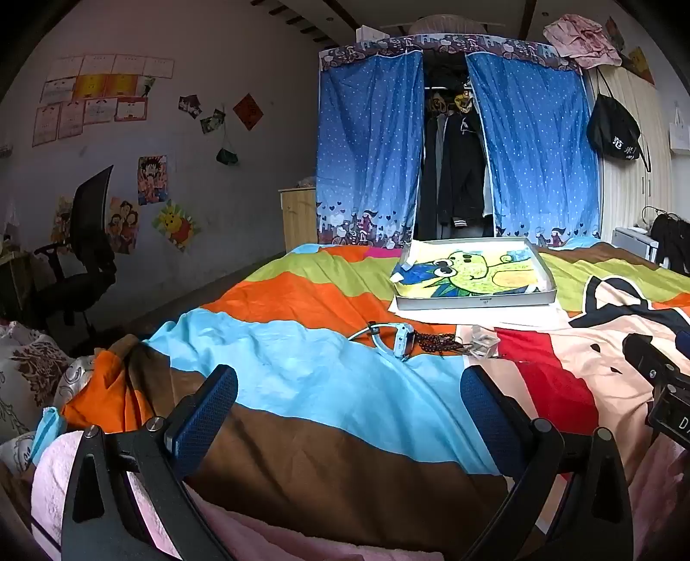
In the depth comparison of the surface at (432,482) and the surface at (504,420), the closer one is the surface at (504,420).
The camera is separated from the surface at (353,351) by 39.8 centimeters.
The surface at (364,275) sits 69.9 centimeters from the camera.
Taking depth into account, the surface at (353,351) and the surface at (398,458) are 19.4 centimeters apart.
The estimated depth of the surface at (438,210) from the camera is 129.0 centimeters.
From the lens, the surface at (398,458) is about 22.6 centimeters away.
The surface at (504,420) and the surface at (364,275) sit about 63.8 centimeters from each other.
